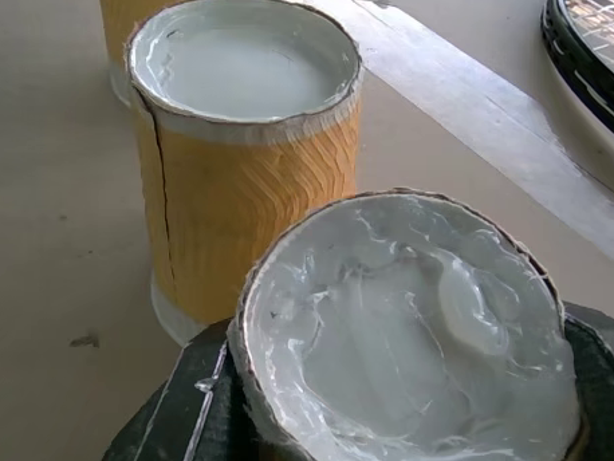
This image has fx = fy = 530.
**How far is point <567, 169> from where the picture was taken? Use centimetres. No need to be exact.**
22 centimetres

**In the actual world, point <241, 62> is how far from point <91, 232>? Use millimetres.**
98 millimetres

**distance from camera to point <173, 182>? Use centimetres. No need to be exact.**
12 centimetres

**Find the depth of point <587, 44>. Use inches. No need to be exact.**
10 inches

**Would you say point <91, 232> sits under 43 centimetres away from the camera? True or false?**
True

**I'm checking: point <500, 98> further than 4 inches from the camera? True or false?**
True

